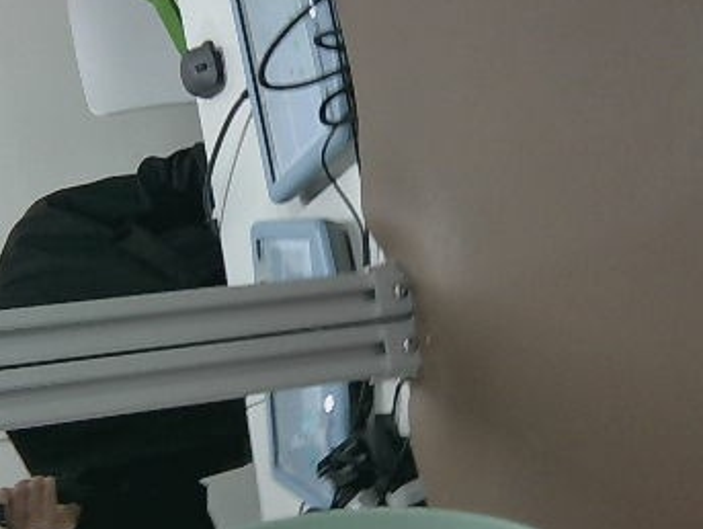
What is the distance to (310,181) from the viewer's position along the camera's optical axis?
35.39 inches

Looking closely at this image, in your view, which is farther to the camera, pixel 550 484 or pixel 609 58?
pixel 550 484

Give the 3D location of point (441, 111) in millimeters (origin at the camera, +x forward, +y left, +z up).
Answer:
(548, -51, 87)

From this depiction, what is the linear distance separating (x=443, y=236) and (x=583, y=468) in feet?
0.543

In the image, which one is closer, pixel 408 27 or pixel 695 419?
pixel 695 419

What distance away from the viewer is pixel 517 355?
0.479 m

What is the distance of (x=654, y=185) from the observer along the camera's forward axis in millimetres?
394

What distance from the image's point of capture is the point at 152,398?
55.4cm

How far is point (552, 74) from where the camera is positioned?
45.6 cm

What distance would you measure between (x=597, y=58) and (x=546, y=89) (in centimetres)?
3.6

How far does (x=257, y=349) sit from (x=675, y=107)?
0.934 feet

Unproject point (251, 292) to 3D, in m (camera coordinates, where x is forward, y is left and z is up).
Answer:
(0.575, 0.061, -0.017)

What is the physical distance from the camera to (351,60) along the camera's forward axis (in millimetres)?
658

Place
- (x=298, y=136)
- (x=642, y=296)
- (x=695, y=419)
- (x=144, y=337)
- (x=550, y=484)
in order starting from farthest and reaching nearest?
(x=298, y=136) → (x=144, y=337) → (x=550, y=484) → (x=642, y=296) → (x=695, y=419)

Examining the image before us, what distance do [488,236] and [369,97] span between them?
0.169 meters

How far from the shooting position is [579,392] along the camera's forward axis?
43.5cm

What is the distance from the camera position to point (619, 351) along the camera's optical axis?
0.413m

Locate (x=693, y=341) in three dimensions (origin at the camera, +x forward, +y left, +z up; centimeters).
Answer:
(37.6, -13.1, -3.0)

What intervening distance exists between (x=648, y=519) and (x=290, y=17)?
647 millimetres

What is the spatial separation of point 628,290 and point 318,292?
0.740 ft

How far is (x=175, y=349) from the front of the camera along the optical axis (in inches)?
22.07

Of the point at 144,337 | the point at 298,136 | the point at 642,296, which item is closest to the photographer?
the point at 642,296

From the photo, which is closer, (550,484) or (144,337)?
(550,484)
